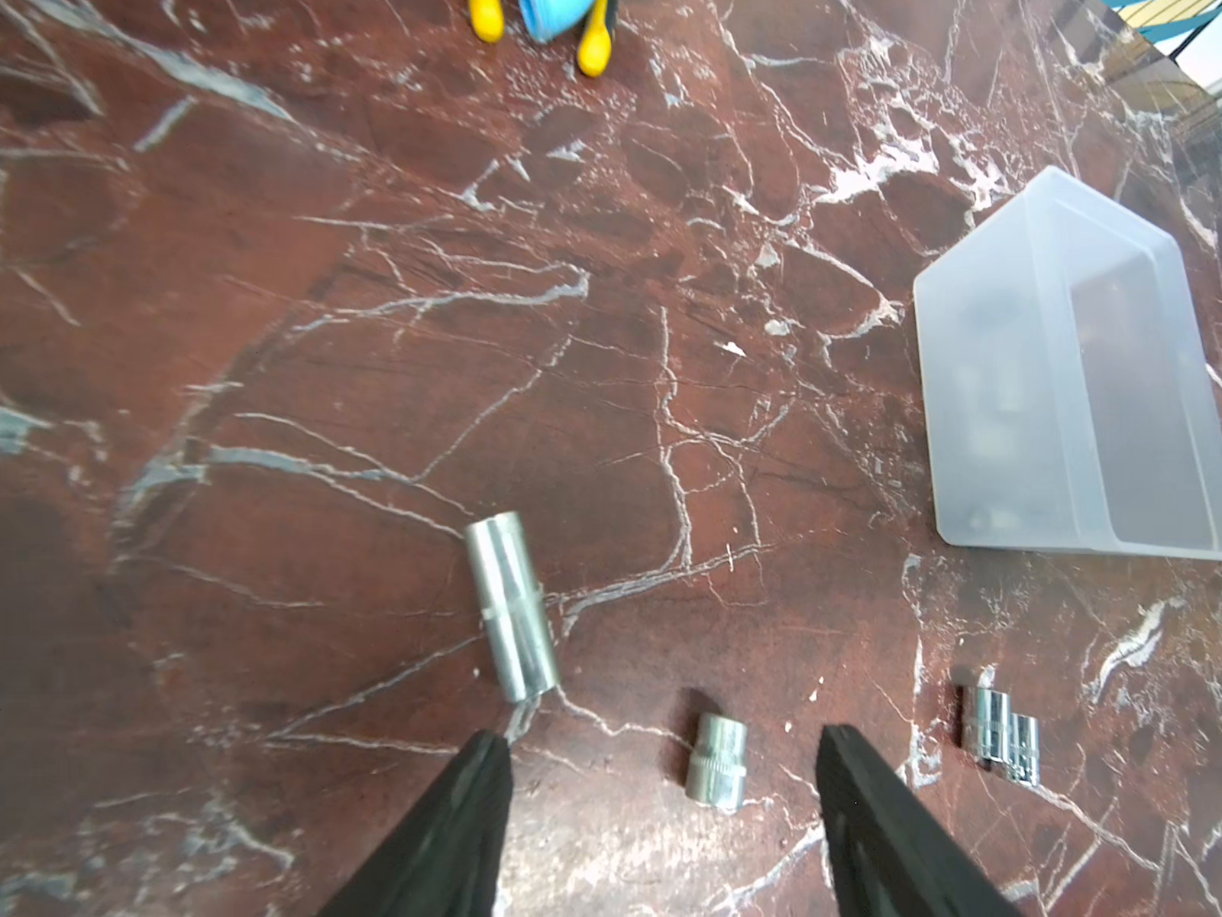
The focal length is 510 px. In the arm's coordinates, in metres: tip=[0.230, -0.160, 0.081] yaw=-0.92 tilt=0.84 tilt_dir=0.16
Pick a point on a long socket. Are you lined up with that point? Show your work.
Long socket: pixel (509, 608)
Spot straight below the gripper: (554, 687)
Error right in the picture ≈ -0.018 m
Error up in the picture ≈ 0.023 m
Picture right, in the arm's axes = (cos(yaw), sin(yaw)) = (cos(-0.92), sin(-0.92)) = (0.606, -0.796)
Picture up, in the arm's axes = (-sin(yaw), cos(yaw)) = (0.796, 0.606)
Move = error right · picture right + error up · picture up = -0.018 · (0.606, -0.796) + 0.023 · (0.796, 0.606) = (0.007, 0.028) m
Goal = tip + move = (0.230, -0.160) + (0.007, 0.028) = (0.237, -0.132) m
Distance to move = √(0.007² + 0.028²) = 0.029 m
Lined up (within 0.02 m)? 0.029 ≥ 0.02, so no
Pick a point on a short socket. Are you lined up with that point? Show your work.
Short socket: pixel (716, 762)
Spot straight below the gripper: (554, 687)
Error right in the picture ≈ 0.048 m
Error up in the picture ≈ -0.021 m
Picture right, in the arm's axes = (cos(yaw), sin(yaw)) = (cos(-0.92), sin(-0.92)) = (0.606, -0.796)
Picture up, in the arm's axes = (-sin(yaw), cos(yaw)) = (0.796, 0.606)
Move = error right · picture right + error up · picture up = 0.048 · (0.606, -0.796) + (-0.021) · (0.796, 0.606) = (0.012, -0.051) m
Goal = tip + move = (0.230, -0.160) + (0.012, -0.051) = (0.242, -0.211) m
Distance to move = √(0.012² + (-0.051)²) = 0.052 m
Lined up (within 0.02 m)? 0.052 ≥ 0.02, so no
